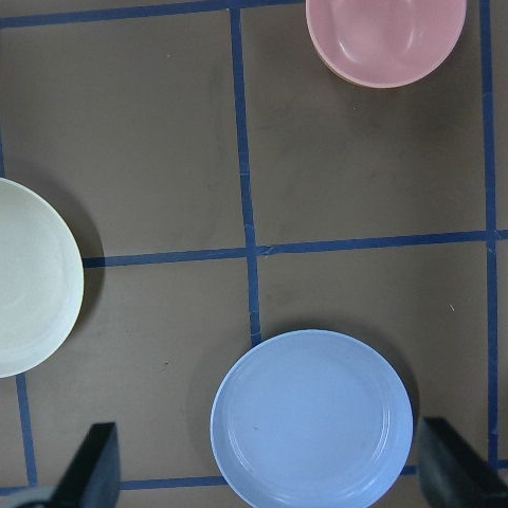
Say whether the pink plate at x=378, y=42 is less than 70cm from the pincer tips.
yes
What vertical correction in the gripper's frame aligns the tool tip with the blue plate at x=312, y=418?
14.5cm down
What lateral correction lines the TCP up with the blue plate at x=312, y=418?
7.4cm to the right
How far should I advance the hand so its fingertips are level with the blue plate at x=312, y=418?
33.8cm
